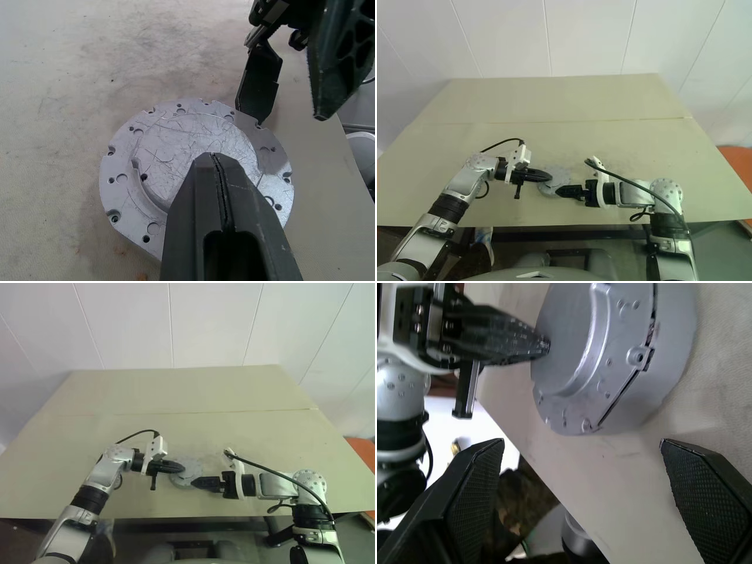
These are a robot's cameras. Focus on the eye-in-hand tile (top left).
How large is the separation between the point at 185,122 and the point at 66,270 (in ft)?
0.321

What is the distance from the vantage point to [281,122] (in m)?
0.160

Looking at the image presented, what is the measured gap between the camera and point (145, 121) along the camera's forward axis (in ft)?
0.484

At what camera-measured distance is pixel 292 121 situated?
0.163 meters

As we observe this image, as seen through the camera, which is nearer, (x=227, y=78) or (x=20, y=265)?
(x=20, y=265)

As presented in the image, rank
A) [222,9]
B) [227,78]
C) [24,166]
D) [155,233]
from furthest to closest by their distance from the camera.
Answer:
1. [222,9]
2. [227,78]
3. [24,166]
4. [155,233]

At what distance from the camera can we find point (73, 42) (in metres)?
0.217

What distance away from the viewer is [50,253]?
113 millimetres

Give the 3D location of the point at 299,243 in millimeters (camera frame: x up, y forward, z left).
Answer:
(-51, 115, -56)

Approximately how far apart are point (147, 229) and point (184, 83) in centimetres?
12.0

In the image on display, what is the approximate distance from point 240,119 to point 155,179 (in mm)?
71

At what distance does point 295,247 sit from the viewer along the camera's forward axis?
0.371ft

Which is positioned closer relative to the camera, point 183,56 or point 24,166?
point 24,166

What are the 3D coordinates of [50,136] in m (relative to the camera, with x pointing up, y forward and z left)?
(0.004, 0.155, 0.092)

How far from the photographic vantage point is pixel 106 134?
0.149 metres

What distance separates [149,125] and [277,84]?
3.55 inches

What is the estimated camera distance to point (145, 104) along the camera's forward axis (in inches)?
6.62

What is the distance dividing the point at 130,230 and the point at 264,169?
76mm

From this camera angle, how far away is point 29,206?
12.6 cm

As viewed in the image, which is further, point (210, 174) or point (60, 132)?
point (60, 132)

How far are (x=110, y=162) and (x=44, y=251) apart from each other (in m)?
0.053

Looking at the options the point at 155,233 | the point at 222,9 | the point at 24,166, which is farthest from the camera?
the point at 222,9

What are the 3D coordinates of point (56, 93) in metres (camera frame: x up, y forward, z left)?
(0.038, 0.179, 0.102)
